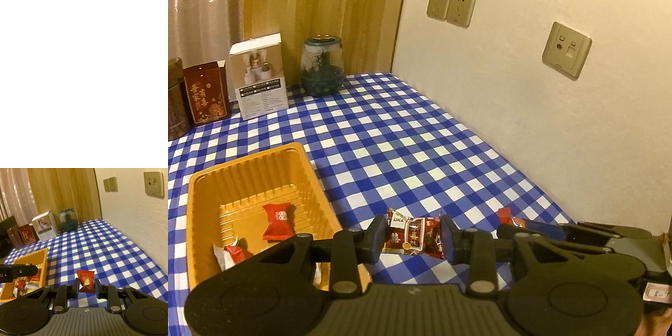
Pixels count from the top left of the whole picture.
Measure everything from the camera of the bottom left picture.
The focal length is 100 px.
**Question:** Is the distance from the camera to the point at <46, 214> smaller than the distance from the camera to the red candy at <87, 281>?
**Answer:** no

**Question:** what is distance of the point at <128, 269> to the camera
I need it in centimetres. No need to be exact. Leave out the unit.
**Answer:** 32

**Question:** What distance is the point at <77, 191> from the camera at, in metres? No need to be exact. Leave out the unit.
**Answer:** 0.65

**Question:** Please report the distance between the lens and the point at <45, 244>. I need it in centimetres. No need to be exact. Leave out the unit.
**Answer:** 62

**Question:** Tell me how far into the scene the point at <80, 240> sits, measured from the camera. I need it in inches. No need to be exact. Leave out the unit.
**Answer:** 22

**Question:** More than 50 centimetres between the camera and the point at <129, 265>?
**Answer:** no

